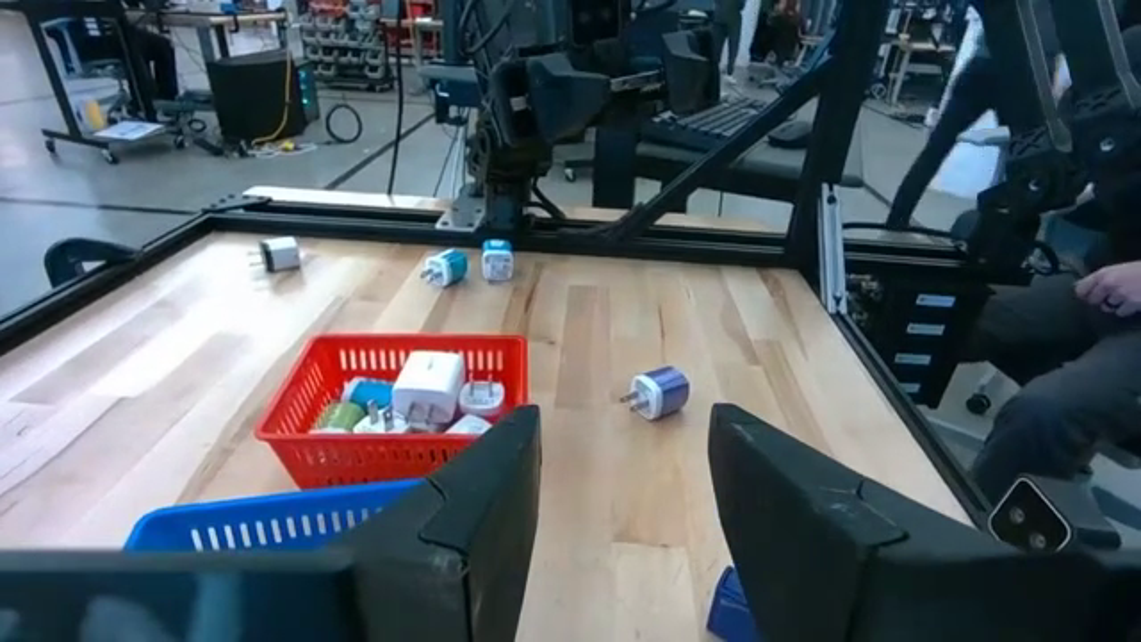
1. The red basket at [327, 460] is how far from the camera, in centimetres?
about 33.9 centimetres
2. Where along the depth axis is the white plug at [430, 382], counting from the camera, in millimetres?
about 376 millimetres
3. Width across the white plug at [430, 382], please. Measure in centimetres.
about 4.1 centimetres
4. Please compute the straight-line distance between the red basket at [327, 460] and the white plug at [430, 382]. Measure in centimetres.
about 7.7 centimetres
